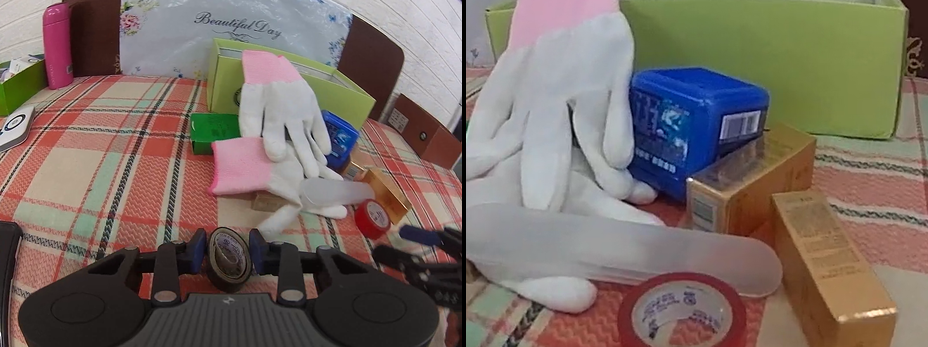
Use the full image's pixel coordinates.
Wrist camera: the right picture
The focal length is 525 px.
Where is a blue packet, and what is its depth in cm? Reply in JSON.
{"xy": [695, 119], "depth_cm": 23.5}
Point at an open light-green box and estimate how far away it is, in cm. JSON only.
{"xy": [765, 41], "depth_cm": 29.0}
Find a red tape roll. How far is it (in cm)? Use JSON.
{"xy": [681, 333], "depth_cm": 19.4}
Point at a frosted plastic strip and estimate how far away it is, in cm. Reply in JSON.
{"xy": [618, 252], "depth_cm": 21.6}
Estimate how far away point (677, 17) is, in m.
0.294
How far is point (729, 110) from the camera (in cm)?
23.9
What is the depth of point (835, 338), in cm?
16.5
